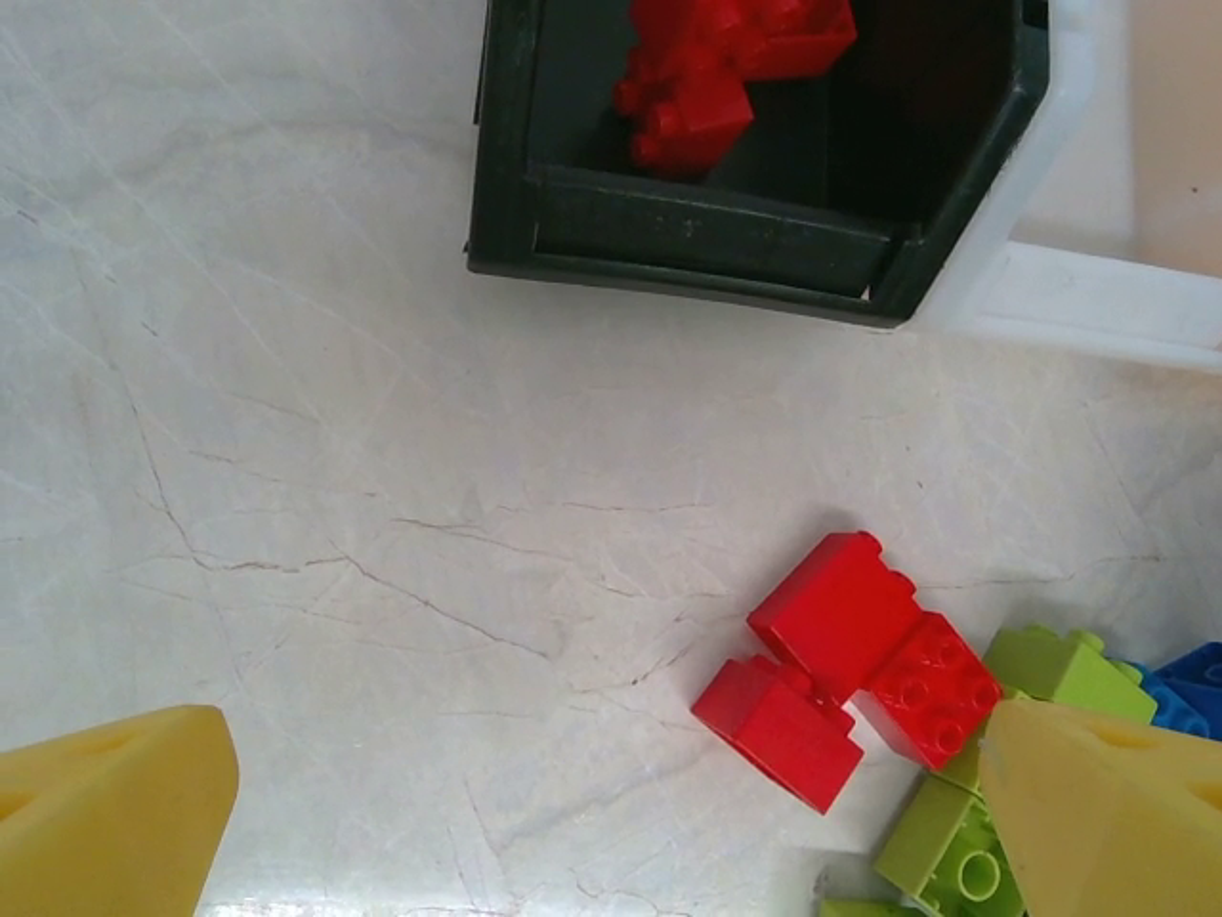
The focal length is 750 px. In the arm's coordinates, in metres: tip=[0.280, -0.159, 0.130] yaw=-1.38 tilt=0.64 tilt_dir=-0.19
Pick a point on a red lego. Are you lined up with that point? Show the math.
Red lego: pixel (930, 692)
Spot straight below the gripper: (491, 649)
Error right in the picture ≈ 0.120 m
Error up in the picture ≈ -0.014 m
Picture right, in the arm's axes = (cos(yaw), sin(yaw)) = (cos(-1.38), sin(-1.38)) = (0.190, -0.982)
Picture up, in the arm's axes = (-sin(yaw), cos(yaw)) = (0.982, 0.190)
Move = error right × picture right + error up × picture up = 0.120 × (0.190, -0.982) + (-0.014) × (0.982, 0.190) = (0.009, -0.120) m
New position = tip + move = (0.280, -0.159) + (0.009, -0.120) = (0.289, -0.279) m
Distance to move = √(0.009² + (-0.120)²) = 0.120 m
Lined up (within 0.02 m)? 0.120 ≥ 0.02, so no
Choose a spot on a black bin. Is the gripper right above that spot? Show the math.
Black bin: pixel (833, 214)
Spot straight below the gripper: (491, 649)
Error right in the picture ≈ 0.078 m
Error up in the picture ≈ 0.107 m
Picture right, in the arm's axes = (cos(yaw), sin(yaw)) = (cos(-1.38), sin(-1.38)) = (0.190, -0.982)
Picture up, in the arm's axes = (-sin(yaw), cos(yaw)) = (0.982, 0.190)
Move = error right × picture right + error up × picture up = 0.078 × (0.190, -0.982) + 0.107 × (0.982, 0.190) = (0.120, -0.056) m
New position = tip + move = (0.280, -0.159) + (0.120, -0.056) = (0.400, -0.215) m
Distance to move = √(0.120² + (-0.056)²) = 0.132 m
Lined up (within 0.02 m)? 0.132 ≥ 0.02, so no
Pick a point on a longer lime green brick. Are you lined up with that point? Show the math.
Longer lime green brick: pixel (1062, 669)
Spot straight below the gripper: (491, 649)
Error right in the picture ≈ 0.154 m
Error up in the picture ≈ -0.008 m
Picture right, in the arm's axes = (cos(yaw), sin(yaw)) = (cos(-1.38), sin(-1.38)) = (0.190, -0.982)
Picture up, in the arm's axes = (-sin(yaw), cos(yaw)) = (0.982, 0.190)
Move = error right × picture right + error up × picture up = 0.154 × (0.190, -0.982) + (-0.008) × (0.982, 0.190) = (0.021, -0.153) m
New position = tip + move = (0.280, -0.159) + (0.021, -0.153) = (0.301, -0.312) m
Distance to move = √(0.021² + (-0.153)²) = 0.154 m
Lined up (within 0.02 m)? 0.154 ≥ 0.02, so no
